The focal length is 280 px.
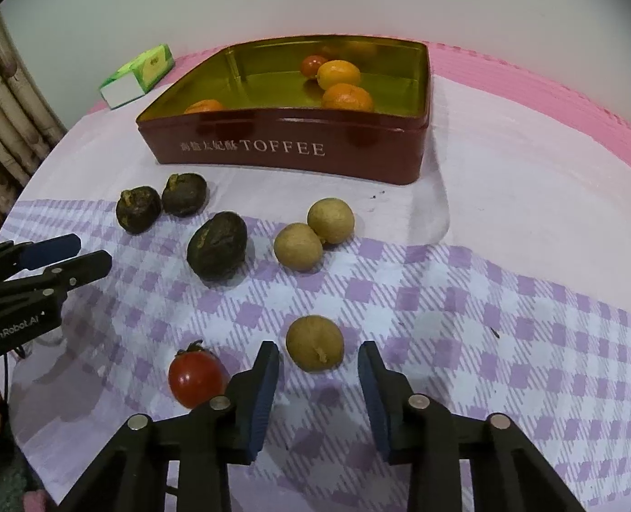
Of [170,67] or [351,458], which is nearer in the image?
[351,458]

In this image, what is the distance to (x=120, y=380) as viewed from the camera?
12.7 cm

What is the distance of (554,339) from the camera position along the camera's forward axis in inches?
4.25

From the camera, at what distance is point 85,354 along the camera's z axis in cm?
13.8

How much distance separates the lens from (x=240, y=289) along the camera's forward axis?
148 millimetres

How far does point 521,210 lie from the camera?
6.01 inches

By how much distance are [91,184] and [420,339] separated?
14.03 inches

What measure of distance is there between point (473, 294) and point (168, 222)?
0.653ft

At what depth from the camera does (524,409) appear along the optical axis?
95 mm

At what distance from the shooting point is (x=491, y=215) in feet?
0.50

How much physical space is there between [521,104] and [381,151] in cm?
24.4

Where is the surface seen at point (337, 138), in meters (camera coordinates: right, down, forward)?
(0.013, -0.070, 0.156)

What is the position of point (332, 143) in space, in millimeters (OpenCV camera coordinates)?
(10, -69, 160)

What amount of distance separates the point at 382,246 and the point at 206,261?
93 millimetres

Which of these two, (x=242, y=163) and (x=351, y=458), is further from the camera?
(x=242, y=163)

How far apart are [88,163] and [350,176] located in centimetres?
35.3

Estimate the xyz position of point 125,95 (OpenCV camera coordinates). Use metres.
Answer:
(-0.332, -0.292, 0.350)

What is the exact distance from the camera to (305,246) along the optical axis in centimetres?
13.6

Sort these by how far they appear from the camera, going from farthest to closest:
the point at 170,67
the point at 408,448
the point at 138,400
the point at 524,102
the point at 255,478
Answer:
the point at 170,67, the point at 524,102, the point at 138,400, the point at 255,478, the point at 408,448

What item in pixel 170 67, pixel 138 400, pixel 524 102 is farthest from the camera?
pixel 170 67

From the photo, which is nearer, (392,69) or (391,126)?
(391,126)

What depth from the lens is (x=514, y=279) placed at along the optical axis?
0.13 m
